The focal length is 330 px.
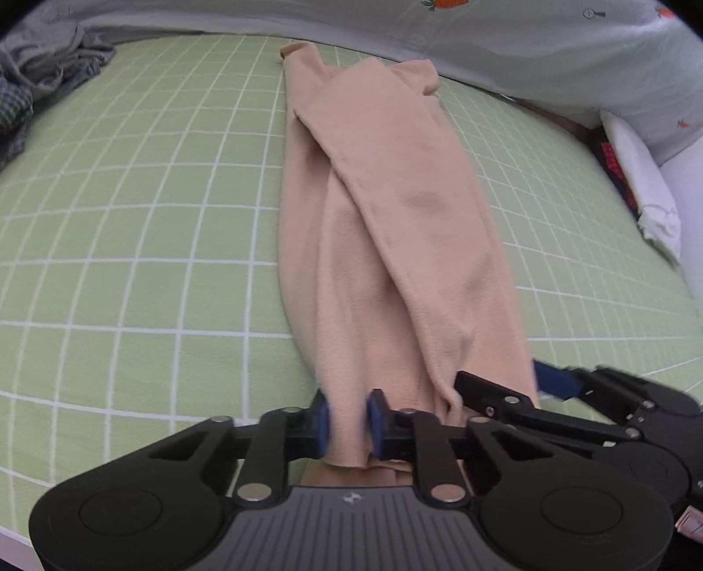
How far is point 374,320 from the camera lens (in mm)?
169

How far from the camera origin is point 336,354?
145 millimetres

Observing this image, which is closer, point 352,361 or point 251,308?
point 352,361

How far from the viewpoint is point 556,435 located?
0.10 metres

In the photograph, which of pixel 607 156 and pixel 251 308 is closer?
pixel 251 308

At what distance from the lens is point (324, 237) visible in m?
0.17

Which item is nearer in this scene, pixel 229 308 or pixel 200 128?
pixel 229 308

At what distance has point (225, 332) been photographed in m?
0.18

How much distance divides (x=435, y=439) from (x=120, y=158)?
1.065ft

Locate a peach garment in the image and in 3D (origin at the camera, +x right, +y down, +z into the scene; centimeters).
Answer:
[396, 228], at (2.5, -5.3, 18.0)

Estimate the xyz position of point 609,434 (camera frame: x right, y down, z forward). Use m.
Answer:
(0.104, 0.046, 0.097)

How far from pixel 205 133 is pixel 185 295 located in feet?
0.58

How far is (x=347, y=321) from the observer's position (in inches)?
6.21

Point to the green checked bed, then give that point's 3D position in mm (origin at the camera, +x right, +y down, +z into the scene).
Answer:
(132, 219), at (-164, -76, 196)

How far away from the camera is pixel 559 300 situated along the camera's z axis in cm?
27.6

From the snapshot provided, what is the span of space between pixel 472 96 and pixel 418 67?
0.19 m

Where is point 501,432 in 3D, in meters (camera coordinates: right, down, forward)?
(0.044, 0.033, 0.086)

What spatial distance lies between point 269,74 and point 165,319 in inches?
13.87

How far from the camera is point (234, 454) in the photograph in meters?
0.09
